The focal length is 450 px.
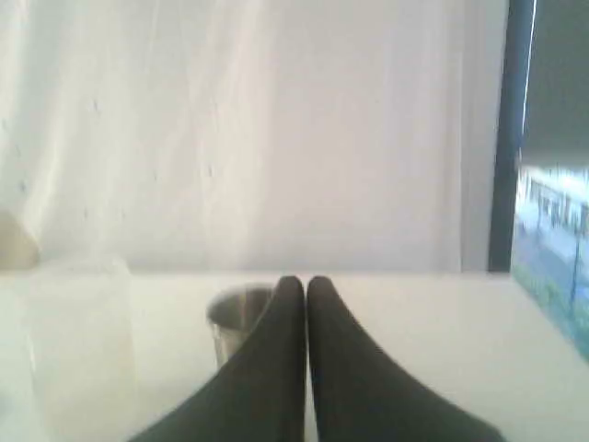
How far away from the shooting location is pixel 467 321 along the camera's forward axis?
0.640 m

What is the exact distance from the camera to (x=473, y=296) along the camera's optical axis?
0.727 meters

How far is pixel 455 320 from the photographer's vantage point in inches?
25.32

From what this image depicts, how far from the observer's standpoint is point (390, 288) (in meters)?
0.751

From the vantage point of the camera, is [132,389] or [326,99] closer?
[132,389]

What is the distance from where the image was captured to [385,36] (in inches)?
28.63

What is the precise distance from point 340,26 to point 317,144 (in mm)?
192

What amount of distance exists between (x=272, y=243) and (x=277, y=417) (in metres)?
0.775

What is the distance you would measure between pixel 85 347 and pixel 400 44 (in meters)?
0.611

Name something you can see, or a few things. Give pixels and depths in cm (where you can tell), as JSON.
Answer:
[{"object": "tumbler", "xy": [234, 327]}, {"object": "frosted cup", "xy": [77, 340], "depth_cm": 41.7}]

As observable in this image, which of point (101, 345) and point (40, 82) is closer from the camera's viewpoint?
point (101, 345)

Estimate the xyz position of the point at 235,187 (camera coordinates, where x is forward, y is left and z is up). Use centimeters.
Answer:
(81.3, 10.4, 2.4)

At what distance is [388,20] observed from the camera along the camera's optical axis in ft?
2.365

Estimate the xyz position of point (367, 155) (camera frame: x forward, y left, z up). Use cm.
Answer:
(77.9, -12.8, 7.8)

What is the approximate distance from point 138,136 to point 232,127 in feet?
0.558

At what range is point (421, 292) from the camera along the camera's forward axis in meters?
0.738

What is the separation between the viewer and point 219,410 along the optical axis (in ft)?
0.203

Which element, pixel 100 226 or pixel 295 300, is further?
pixel 100 226
